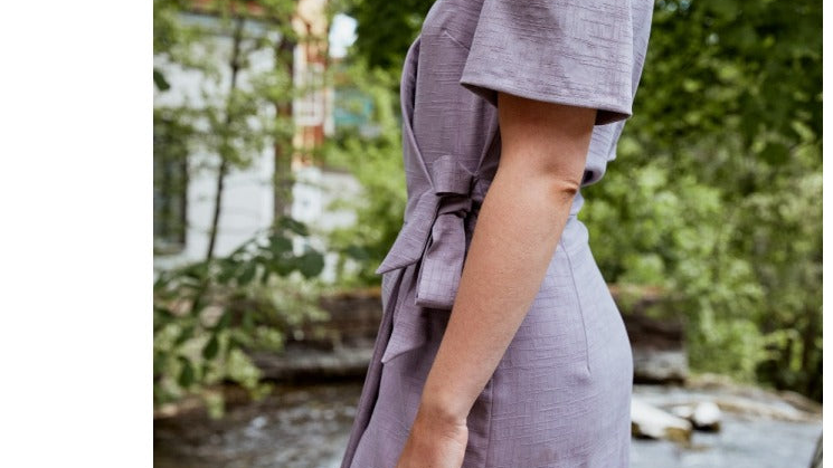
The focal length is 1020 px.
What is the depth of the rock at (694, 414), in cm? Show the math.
Edge pixels: (673, 412), (722, 412)
Actual span ~ 37.1 cm
Span in the image = 722 - 673 = 49 px
Distance = focal length * actual span / span in the image = 1020 * 37.1 / 49 = 772.3 cm
